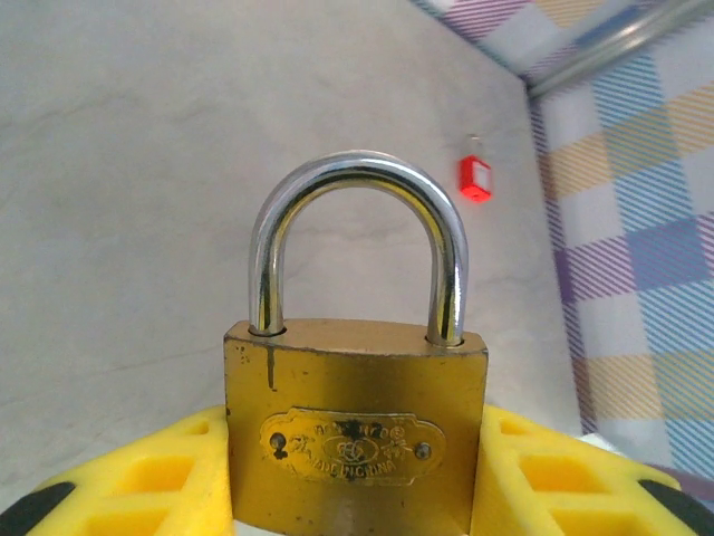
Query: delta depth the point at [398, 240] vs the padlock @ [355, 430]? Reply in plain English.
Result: 36.5 cm farther.
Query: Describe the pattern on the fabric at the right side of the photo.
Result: It has a checked pattern of blue, purple, tan and white squares, some filled with diagonal stripes.
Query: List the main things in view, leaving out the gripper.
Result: Two padlocks, a pale surface, patterned fabric, a metal bar
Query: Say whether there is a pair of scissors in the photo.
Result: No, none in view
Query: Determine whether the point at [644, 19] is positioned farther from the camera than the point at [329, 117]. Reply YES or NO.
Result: YES
